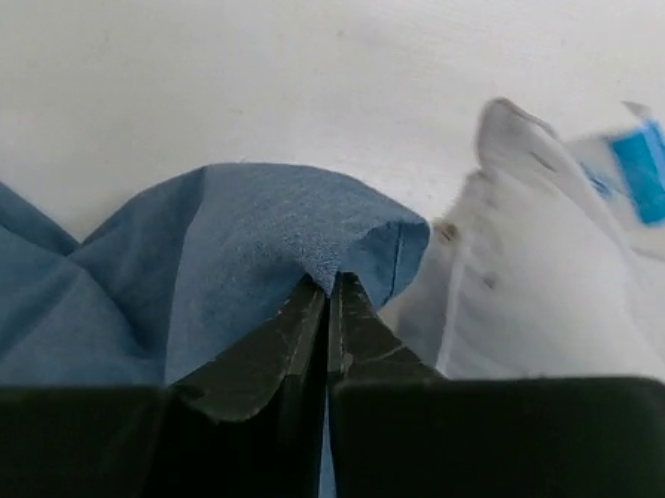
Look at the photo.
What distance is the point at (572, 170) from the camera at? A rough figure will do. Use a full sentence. Looking through the camera, the point at (572, 170) is about 0.23m away.
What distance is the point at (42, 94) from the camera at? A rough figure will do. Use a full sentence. Looking through the camera, the point at (42, 94) is about 0.37m away.
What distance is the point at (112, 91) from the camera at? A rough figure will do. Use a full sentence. Looking through the camera, the point at (112, 91) is about 0.38m away.
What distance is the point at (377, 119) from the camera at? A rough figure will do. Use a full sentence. Looking through the camera, the point at (377, 119) is about 0.43m away.
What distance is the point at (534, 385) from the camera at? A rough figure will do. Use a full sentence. Looking through the camera, the point at (534, 385) is about 0.03m away.
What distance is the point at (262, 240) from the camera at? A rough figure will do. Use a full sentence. Looking through the camera, the point at (262, 240) is about 0.15m away.
